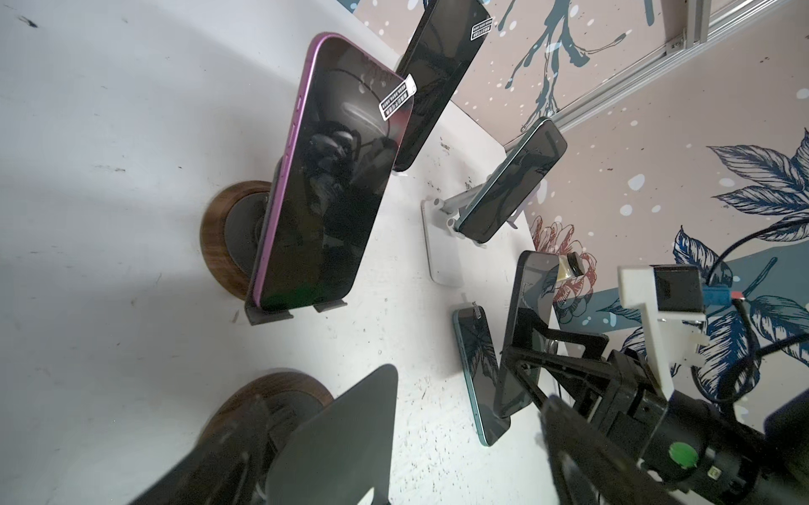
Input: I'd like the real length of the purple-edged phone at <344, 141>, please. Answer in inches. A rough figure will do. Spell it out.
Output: Six inches.
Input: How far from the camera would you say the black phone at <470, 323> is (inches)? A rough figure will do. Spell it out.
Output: Fifteen inches.
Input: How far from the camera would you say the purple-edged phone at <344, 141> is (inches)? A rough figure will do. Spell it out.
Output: Six inches.
